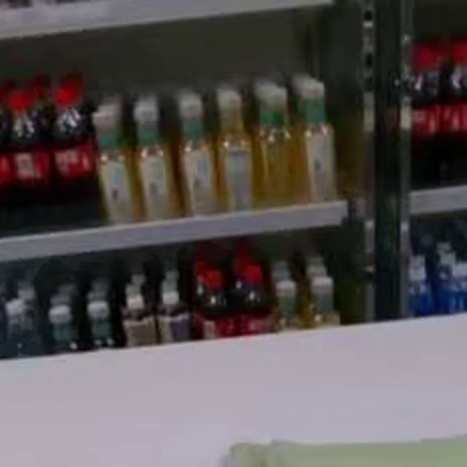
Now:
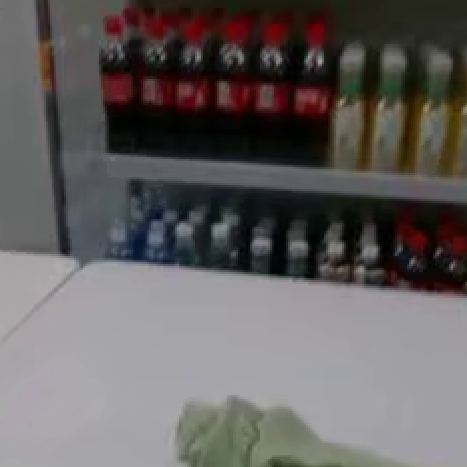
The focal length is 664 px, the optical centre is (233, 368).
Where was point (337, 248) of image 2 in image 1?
[136, 302]
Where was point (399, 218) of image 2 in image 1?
[196, 258]
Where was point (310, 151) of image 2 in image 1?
[86, 211]
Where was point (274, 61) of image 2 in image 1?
[27, 129]
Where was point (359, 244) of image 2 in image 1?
[159, 293]
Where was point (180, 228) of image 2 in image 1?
out of view
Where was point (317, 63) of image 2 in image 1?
[70, 124]
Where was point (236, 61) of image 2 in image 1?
out of view
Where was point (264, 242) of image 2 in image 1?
[63, 310]
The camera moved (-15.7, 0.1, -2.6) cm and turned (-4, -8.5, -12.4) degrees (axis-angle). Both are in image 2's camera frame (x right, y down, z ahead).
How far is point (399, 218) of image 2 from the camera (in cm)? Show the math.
In image 1: (196, 258)
Lens distortion: small
Without the rotation = (196, 258) rotated by (4, 8.5, 12.4) degrees = (324, 215)
Parallax in x = 324 - 399 = -75 px
Pixels from centre = 324 - 233 = 91 px
Depth = (focal length × move right - pixels from centre × move ahead) / parallax = (664 × (-15.7) - 91 × (-2.6)) / (-75) = (-10424.8 - (-236.6)) / (-75) = -10188.2 / (-75) = 135.8 cm
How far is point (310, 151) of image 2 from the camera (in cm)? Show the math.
In image 1: (86, 211)
Lens distortion: small
Without the rotation = (86, 211) rotated by (4, 8.5, 12.4) degrees = (226, 147)
Parallax in x = 226 - 310 = -84 px
Pixels from centre = 226 - 233 = -7 px
Depth = (focal length × move right - pixels from centre × move ahead) / parallax = (664 × (-15.7) - (-7) × (-2.6)) / (-84) = (-10424.8 - 18.2) / (-84) = -10443 / (-84) = 124.3 cm
